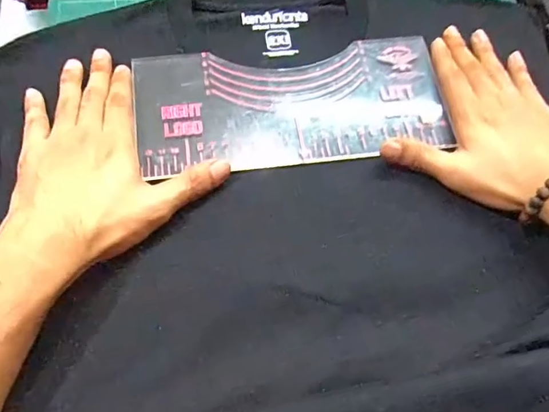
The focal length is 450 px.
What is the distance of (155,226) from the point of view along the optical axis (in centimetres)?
30.9

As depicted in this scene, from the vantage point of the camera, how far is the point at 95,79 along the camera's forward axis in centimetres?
35.8

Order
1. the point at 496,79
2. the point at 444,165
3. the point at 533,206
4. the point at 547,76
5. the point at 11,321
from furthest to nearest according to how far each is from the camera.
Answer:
the point at 547,76 → the point at 496,79 → the point at 444,165 → the point at 533,206 → the point at 11,321

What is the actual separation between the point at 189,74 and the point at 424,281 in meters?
0.253

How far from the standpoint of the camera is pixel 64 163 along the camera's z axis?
11.78 inches

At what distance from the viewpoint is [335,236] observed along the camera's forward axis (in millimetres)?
356

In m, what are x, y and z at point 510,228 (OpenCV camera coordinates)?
(0.171, 0.016, 0.323)

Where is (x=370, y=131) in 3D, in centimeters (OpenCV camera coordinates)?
(7.8, -6.1, 36.3)

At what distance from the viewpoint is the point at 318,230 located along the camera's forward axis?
0.356m

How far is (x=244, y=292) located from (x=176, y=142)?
127mm

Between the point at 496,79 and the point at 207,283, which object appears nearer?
the point at 207,283

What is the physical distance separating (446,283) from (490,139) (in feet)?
0.371

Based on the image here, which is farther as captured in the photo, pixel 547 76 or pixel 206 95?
pixel 547 76

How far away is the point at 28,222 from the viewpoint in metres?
0.268

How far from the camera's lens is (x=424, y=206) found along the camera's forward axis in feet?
1.134

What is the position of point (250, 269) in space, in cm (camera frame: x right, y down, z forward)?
(-1.8, 5.0, 34.6)

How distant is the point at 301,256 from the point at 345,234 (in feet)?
0.129

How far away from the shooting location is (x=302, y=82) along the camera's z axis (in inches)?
14.93

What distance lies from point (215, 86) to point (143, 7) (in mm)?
106

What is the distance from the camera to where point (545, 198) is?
0.300 meters

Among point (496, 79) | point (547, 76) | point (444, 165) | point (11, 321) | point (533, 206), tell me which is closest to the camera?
point (11, 321)

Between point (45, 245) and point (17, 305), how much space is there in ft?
0.118

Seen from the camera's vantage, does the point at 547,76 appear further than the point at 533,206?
Yes
